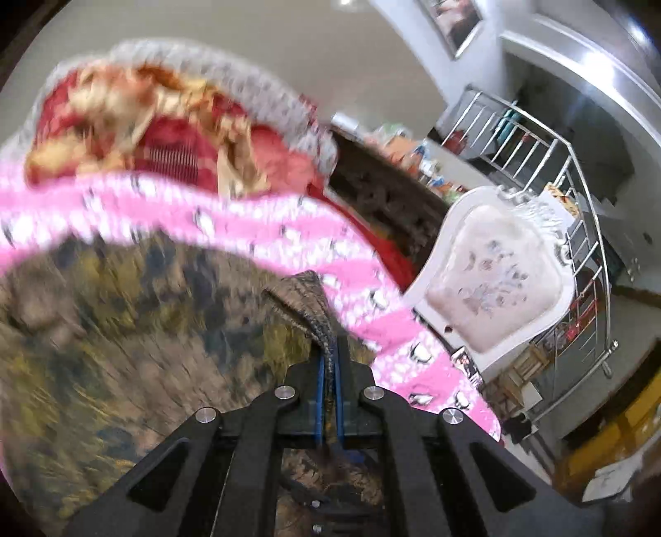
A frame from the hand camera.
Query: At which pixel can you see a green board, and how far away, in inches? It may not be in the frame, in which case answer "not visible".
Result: not visible
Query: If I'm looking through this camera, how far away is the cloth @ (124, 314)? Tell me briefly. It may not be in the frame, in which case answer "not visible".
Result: Estimated at 7.1 inches.
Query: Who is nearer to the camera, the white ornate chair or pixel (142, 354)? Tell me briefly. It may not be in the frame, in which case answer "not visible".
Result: The nearer one is pixel (142, 354).
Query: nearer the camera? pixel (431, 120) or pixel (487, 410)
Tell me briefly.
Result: The closer one is pixel (487, 410).
